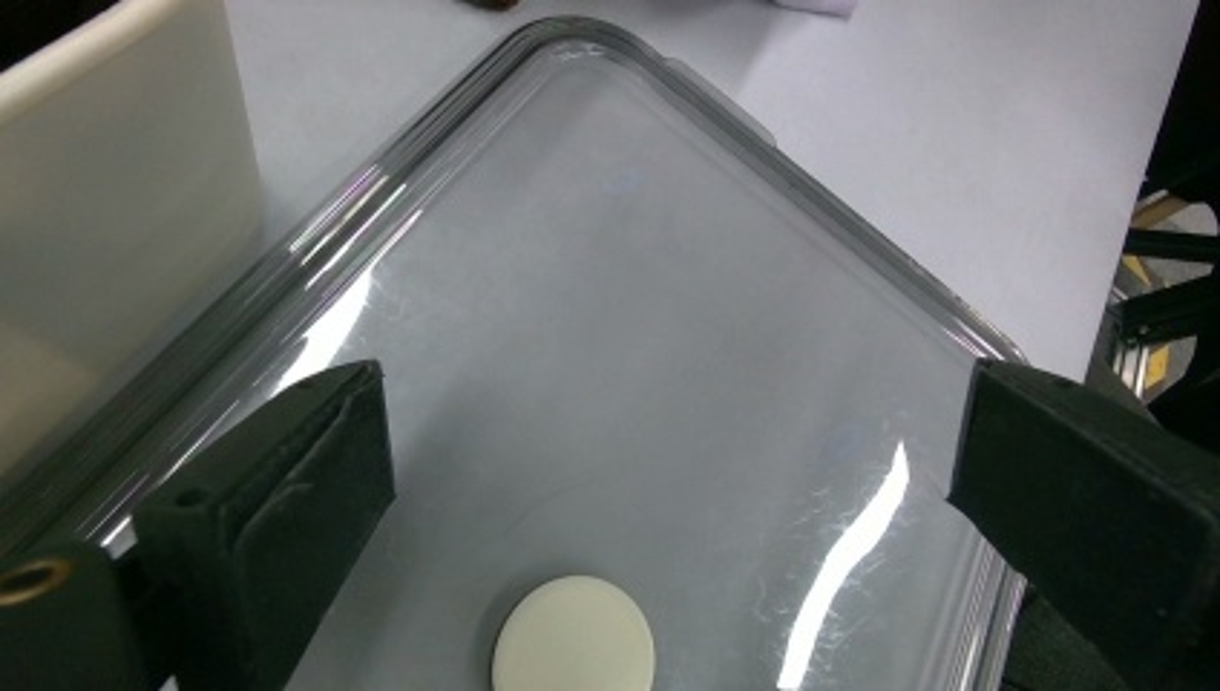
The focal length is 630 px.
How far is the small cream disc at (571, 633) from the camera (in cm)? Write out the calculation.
Physical span ≈ 3.3 cm
Opposite edges: (499, 633), (651, 633)
Span in the image = 651 − 499 = 152 px
Depth = focal length × physical span / span in the image = 630 × 3.3 / 152 = 13.7 cm
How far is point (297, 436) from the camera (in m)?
0.07
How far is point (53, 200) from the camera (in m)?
0.07
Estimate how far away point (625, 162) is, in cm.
17.5
